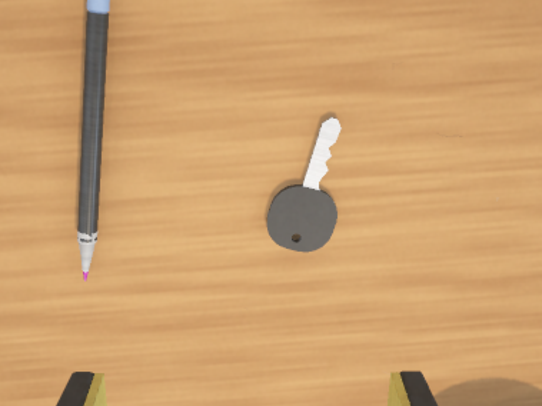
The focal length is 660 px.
Prompt: What distance is the point at (203, 0) from the camera at, in centimeters?
Response: 24.1

Prompt: Determine the distance from the key at pixel (306, 202) to the point at (115, 366). (Unit: centimeters)
Response: 11.4

Prompt: If you measured straight from the point at (505, 13) to the pen at pixel (92, 116) with a ruler, what would you get, in centimeters?
Response: 16.0

Prompt: Does the key at pixel (306, 202) lie beyond 10 centimetres of the camera?
Response: yes

Prompt: Which is at a greater distance from the camera, the point at (115, 366) or the pen at pixel (92, 116)?
Response: point at (115, 366)

Prompt: What distance separates the point at (203, 0) from the point at (152, 186), in centimeters?
Response: 7.5

Prompt: If I'm looking through this camera, how far away is the point at (505, 13), in centimeters?
Response: 24.8

Prompt: the depth at the point at (152, 186), in centimeters?
Response: 26.5

